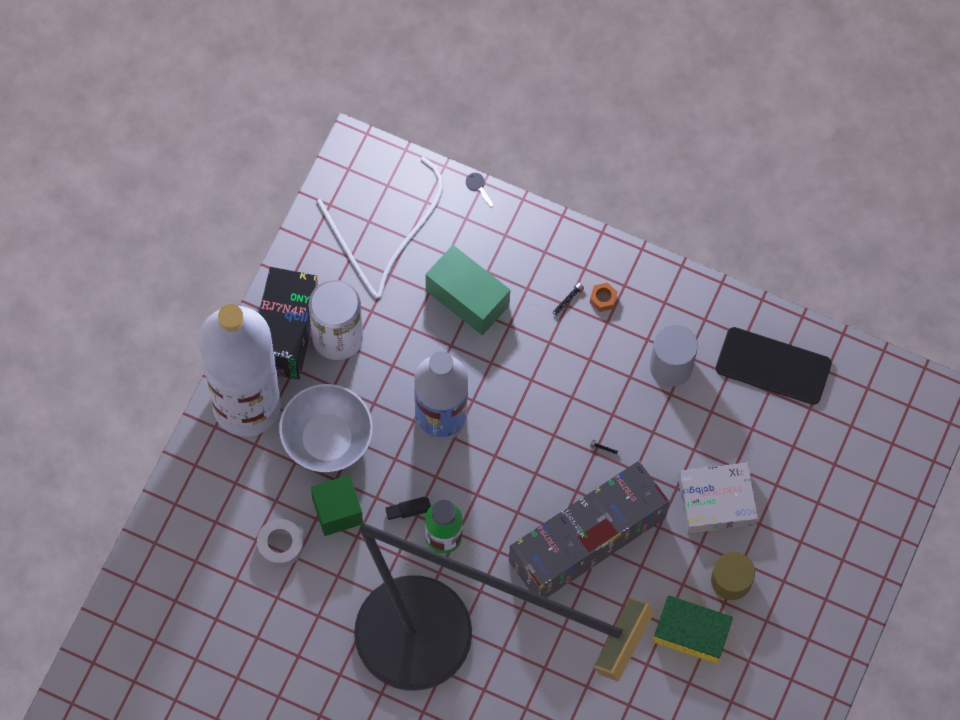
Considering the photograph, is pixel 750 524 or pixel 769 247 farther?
pixel 769 247

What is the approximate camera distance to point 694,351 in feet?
12.32

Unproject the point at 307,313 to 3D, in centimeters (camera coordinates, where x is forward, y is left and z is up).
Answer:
(377.3, 22.1, 6.0)

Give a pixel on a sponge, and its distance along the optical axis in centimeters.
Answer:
(692, 629), 367.3 centimeters

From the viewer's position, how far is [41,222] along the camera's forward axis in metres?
4.83

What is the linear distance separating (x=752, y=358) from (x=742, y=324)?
5.2cm

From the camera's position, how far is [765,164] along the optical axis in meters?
4.88

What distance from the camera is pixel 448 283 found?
3.81 meters

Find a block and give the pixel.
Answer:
[467,289]

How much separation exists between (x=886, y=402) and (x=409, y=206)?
2.225 ft

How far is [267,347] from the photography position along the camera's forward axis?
3.58 metres

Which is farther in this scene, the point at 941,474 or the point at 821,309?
the point at 821,309

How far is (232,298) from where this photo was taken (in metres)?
4.79

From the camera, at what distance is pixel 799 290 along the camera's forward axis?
4804 mm

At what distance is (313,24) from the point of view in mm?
4966

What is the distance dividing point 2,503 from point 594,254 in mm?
1245

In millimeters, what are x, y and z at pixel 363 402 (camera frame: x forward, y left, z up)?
(3765, 149, -54)

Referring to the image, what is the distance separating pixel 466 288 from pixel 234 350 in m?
0.39

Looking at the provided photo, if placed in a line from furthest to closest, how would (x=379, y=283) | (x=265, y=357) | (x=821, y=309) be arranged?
(x=821, y=309) → (x=379, y=283) → (x=265, y=357)
